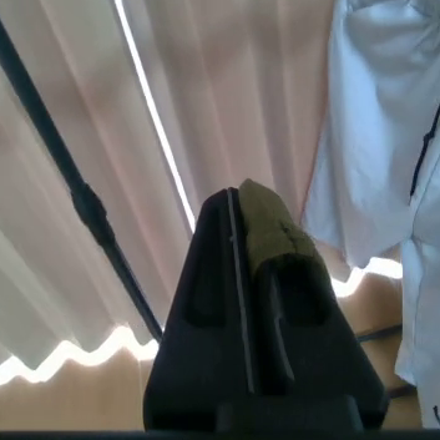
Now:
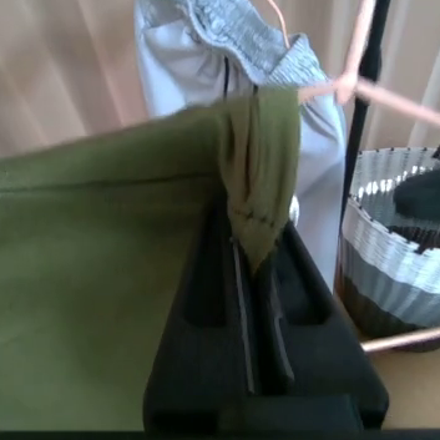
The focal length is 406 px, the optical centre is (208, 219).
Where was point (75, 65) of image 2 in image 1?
[266, 49]
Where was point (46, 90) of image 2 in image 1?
[235, 71]
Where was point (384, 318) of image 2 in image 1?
out of view
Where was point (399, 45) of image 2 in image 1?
out of view
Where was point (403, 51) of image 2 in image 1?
out of view
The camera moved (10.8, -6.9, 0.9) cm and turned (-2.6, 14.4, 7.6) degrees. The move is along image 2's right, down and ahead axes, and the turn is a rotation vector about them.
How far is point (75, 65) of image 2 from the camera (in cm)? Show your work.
In image 1: (266, 49)
Lens distortion: small
Corrected for the turn = (266, 49) rotated by (2.6, -14.4, -7.6) degrees = (139, 27)
Disparity in x = 139 - 75 = 64 px
Pixels from centre = 139 - 208 = -69 px
Depth = (focal length * move right - pixels from centre * move ahead) / disparity = (406 * 10.8 - (-69) * 0.9) / 64 = (4384.8 - (-62.1)) / 64 = 4446.9 / 64 = 69.5 cm
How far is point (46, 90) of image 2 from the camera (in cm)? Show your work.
In image 1: (235, 71)
Lens distortion: small
Corrected for the turn = (235, 71) rotated by (2.6, -14.4, -7.6) degrees = (110, 51)
Disparity in x = 110 - 46 = 64 px
Pixels from centre = 110 - 208 = -98 px
Depth = (focal length * move right - pixels from centre * move ahead) / disparity = (406 * 10.8 - (-98) * 0.9) / 64 = (4384.8 - (-88.2)) / 64 = 4473 / 64 = 69.9 cm
